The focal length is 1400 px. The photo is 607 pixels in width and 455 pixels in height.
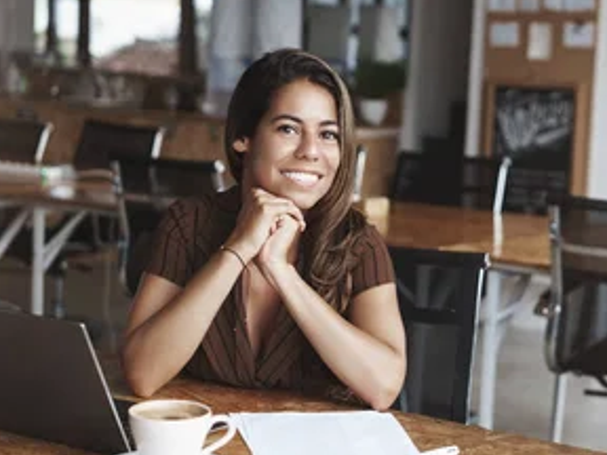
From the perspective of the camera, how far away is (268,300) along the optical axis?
2.17 metres

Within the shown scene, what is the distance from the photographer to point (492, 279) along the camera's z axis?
4193mm

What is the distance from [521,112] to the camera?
23.3 ft

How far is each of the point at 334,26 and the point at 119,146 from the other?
268 centimetres

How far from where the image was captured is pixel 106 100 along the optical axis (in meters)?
9.13

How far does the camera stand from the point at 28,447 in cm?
164

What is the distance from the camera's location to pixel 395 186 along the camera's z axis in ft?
17.9

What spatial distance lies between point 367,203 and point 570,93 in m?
2.73

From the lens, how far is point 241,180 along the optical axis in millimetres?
2268

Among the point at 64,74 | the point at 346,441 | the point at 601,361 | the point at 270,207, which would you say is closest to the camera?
the point at 346,441

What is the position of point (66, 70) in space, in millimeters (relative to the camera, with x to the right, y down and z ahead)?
(-1592, -1059, 9579)

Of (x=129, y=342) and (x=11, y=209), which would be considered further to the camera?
(x=11, y=209)

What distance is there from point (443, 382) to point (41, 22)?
8025mm

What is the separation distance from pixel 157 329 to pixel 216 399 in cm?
14

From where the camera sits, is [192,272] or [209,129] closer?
[192,272]

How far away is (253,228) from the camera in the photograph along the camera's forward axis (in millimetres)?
2028

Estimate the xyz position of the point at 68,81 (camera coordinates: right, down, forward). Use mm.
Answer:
(-1575, -986, 9563)

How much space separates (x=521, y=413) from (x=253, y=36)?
12.5 ft

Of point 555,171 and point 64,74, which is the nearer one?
point 555,171

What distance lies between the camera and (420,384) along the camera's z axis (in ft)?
7.53

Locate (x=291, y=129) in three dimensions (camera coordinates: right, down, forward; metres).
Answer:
(-0.02, -0.15, 2.14)

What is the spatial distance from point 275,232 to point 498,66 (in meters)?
5.27

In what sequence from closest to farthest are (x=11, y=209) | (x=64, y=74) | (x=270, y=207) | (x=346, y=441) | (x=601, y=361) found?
(x=346, y=441), (x=270, y=207), (x=601, y=361), (x=11, y=209), (x=64, y=74)
